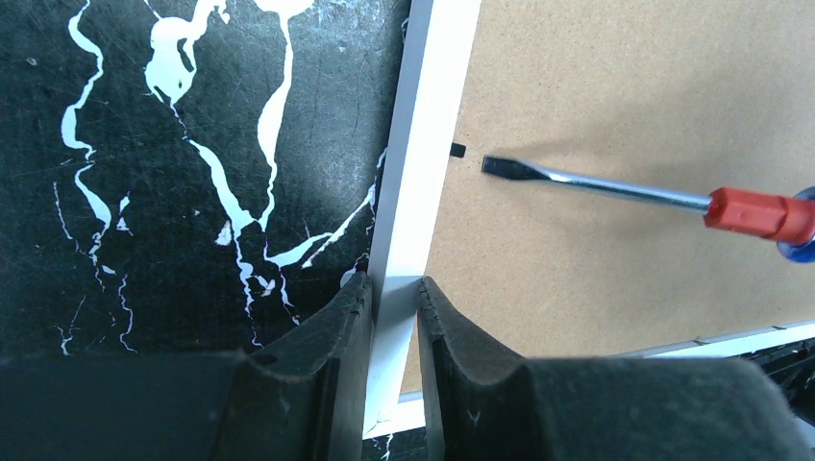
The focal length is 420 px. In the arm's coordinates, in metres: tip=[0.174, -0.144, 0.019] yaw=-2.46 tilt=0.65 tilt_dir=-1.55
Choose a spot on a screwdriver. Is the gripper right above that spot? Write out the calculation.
Screwdriver: pixel (774, 218)
Spot straight below the gripper: (393, 283)
Gap right in the image ≈ 0.101 m
Gap up in the image ≈ 0.030 m
Image right, in the arm's axes = (cos(yaw), sin(yaw)) = (cos(-2.46), sin(-2.46)) = (-0.777, -0.630)
Image up, in the arm's axes = (-sin(yaw), cos(yaw)) = (0.630, -0.777)
Move = gap right · image right + gap up · image up = 0.101 · (-0.777, -0.630) + 0.030 · (0.630, -0.777) = (-0.060, -0.087) m
Goal = tip + move = (0.174, -0.144) + (-0.060, -0.087) = (0.114, -0.231) m
Length of the move = √((-0.060)² + (-0.087)²) = 0.106 m
Lined up (within 0.02 m)? 0.106 ≥ 0.02, so no
